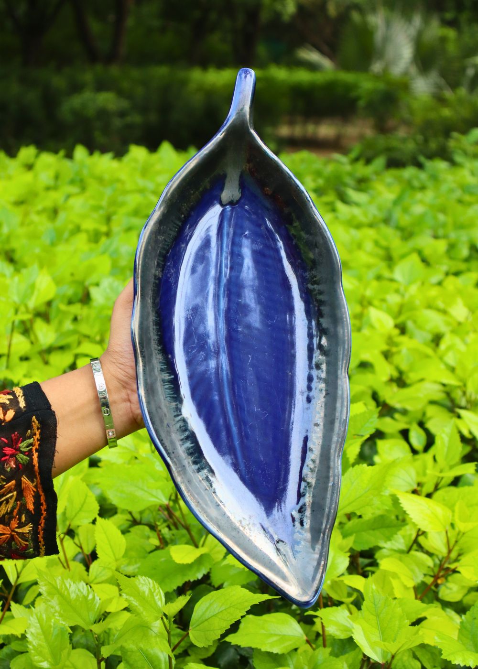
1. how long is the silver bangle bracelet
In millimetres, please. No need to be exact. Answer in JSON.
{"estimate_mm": 64}
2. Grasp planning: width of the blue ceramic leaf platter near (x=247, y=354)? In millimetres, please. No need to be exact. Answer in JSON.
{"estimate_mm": 134}
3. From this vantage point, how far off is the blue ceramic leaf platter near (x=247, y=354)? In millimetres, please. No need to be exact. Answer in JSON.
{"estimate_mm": 654}
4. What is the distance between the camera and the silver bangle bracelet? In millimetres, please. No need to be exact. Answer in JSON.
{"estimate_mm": 709}
